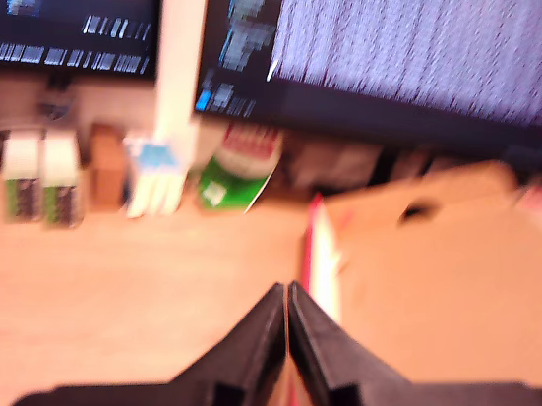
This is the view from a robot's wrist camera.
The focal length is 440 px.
How much distance separates the camera from point (104, 66)?
=> 20.6 in
Please determine how far apart point (455, 19) and point (73, 161) are.
=> 17.4 in
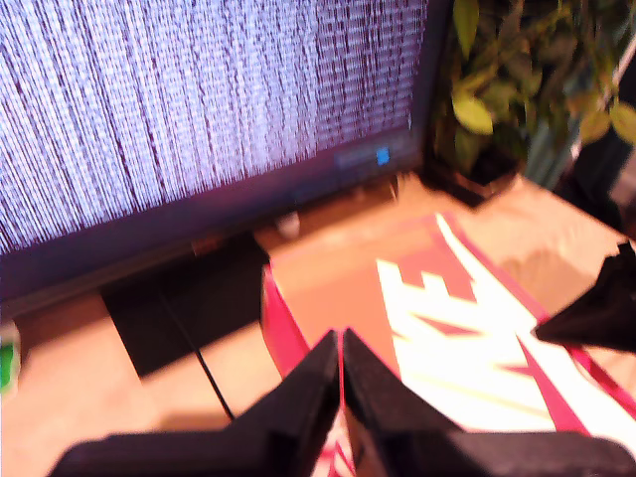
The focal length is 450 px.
How much distance separates the camera from point (585, 282)?
=> 23.3 in
Please determine how far apart point (234, 258) and point (21, 302) are.
=> 9.4 in
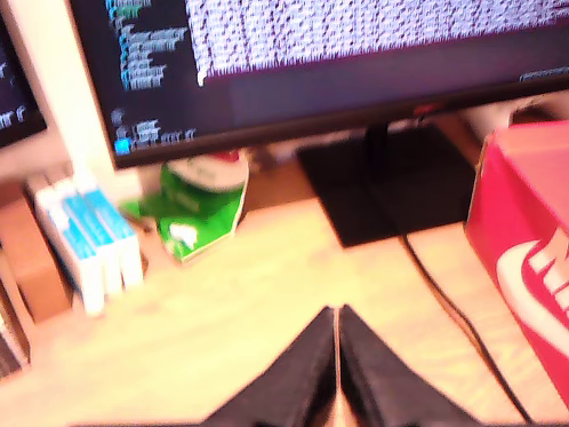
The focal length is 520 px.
How much distance separates the camera from point (231, 4)?
=> 15.1 in
Please determine how far apart point (145, 157) and point (242, 378) are.
=> 7.8 in
